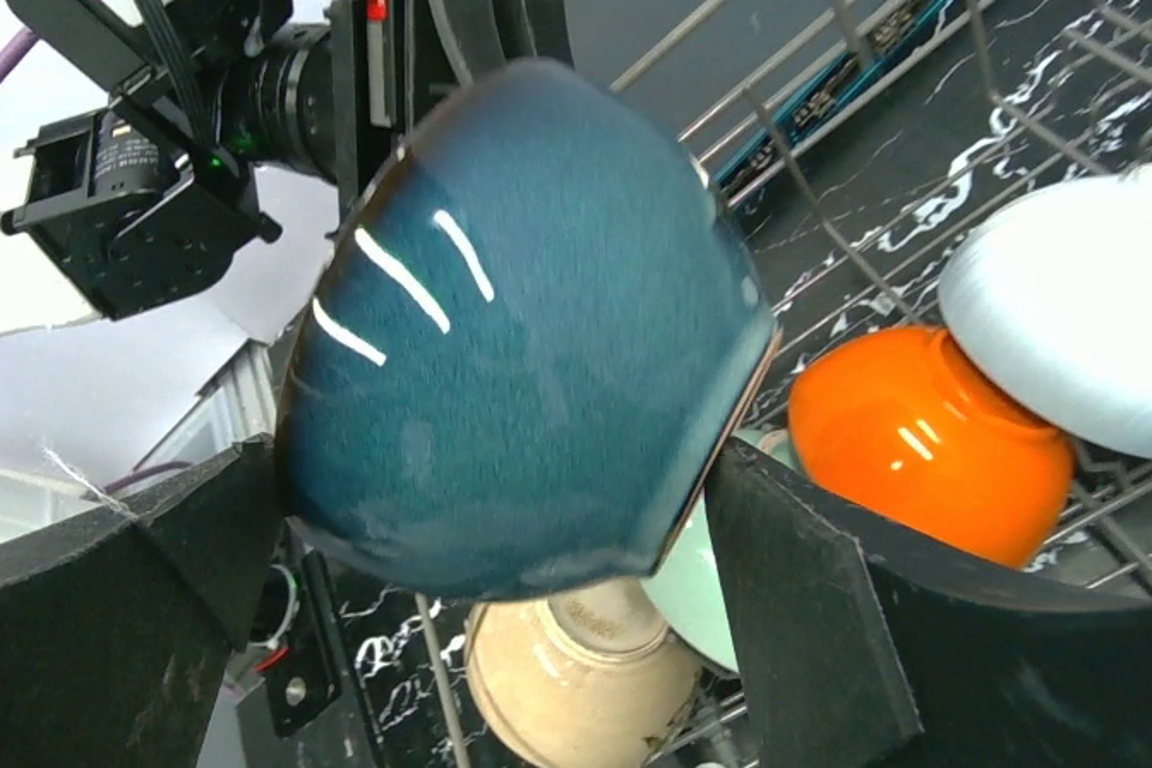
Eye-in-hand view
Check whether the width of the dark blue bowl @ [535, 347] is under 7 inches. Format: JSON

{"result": true}

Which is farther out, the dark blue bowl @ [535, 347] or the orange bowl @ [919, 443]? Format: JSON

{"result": "orange bowl"}

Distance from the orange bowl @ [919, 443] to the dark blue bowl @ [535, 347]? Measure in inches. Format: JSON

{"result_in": 9}

